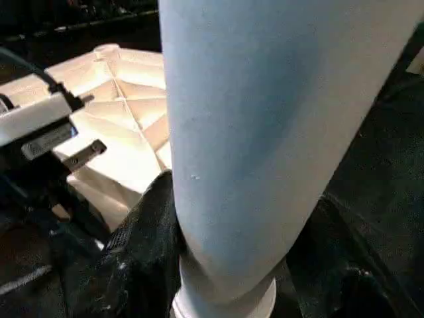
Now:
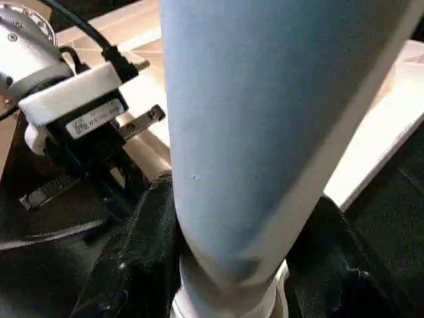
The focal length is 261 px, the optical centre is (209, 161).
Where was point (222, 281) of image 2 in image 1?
on the gripper
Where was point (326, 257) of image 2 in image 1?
on the gripper
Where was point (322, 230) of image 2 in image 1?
on the gripper
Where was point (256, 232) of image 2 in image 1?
on the gripper
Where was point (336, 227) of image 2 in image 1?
on the gripper
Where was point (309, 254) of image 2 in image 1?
on the gripper
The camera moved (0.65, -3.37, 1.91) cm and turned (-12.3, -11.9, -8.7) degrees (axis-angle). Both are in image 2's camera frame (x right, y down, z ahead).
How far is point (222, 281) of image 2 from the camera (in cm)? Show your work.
In image 1: it moves with the camera, so can't triangulate
Estimated depth ≈ 8.1 cm
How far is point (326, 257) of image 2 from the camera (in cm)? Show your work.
In image 1: it moves with the camera, so can't triangulate
Estimated depth ≈ 6.7 cm
